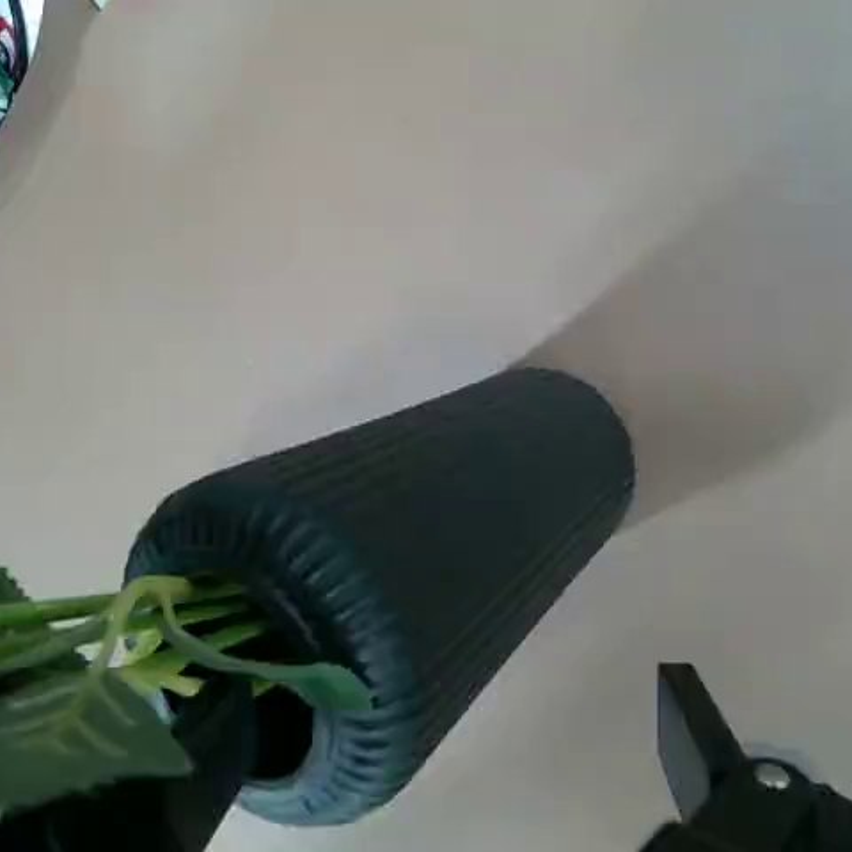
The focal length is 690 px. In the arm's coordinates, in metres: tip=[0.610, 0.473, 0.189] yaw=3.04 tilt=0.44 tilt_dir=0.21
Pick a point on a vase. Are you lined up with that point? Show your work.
Vase: at (489, 508)
Going straight down, the gripper lands at: (538, 580)
Gap right in the image ≈ -0.014 m
Gap up in the image ≈ 0.021 m
Image right, in the arm's axes = (cos(yaw), sin(yaw)) = (cos(3.04), sin(3.04)) = (-0.995, 0.101)
Image up, in the arm's axes = (-sin(yaw), cos(yaw)) = (-0.101, -0.995)
Move = gap right * image right + gap up * image up = -0.014 * (-0.995, 0.101) + 0.021 * (-0.101, -0.995) = (0.012, -0.022) m
Goal = tip + move = (0.610, 0.473) + (0.012, -0.022) = (0.622, 0.451) m
Distance to move = sqrt(0.012^2 + (-0.022)^2) = 0.025 m
Lined up (within 0.02 m)? 0.025 >= 0.02, so no
